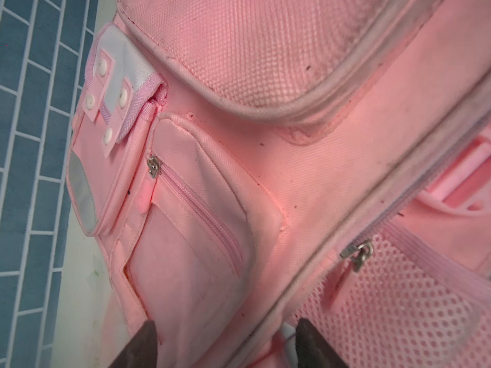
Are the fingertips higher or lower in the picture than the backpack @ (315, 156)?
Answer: Lower
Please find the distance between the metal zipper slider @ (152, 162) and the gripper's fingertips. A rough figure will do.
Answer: 12cm
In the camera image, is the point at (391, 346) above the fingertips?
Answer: No
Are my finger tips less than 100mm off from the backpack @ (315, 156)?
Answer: Yes
